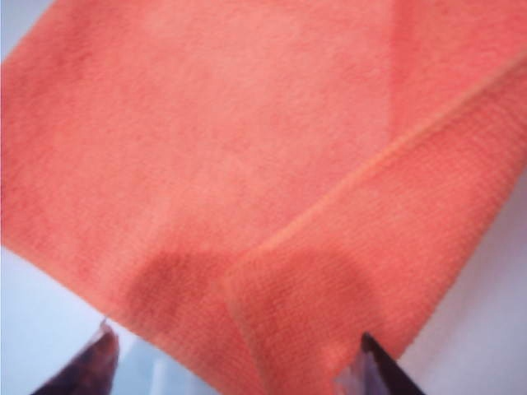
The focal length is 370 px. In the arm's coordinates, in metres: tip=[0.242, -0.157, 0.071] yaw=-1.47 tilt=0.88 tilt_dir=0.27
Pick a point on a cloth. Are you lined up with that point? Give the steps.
Cloth: at (264, 181)
Spot straight below the gripper: (263, 346)
Gap right in the image ≈ -0.002 m
Gap up in the image ≈ 0.062 m
Image right, in the arm's axes = (cos(yaw), sin(yaw)) = (cos(-1.47), sin(-1.47)) = (0.101, -0.995)
Image up, in the arm's axes = (-sin(yaw), cos(yaw)) = (0.995, 0.101)
Move = gap right · image right + gap up · image up = -0.002 · (0.101, -0.995) + 0.062 · (0.995, 0.101) = (0.061, 0.008) m
New position = tip + move = (0.242, -0.157) + (0.061, 0.008) = (0.303, -0.149) m
Length of the move = √(0.061² + 0.008²) = 0.062 m
Lined up (within 0.02 m)? 0.062 ≥ 0.02, so no
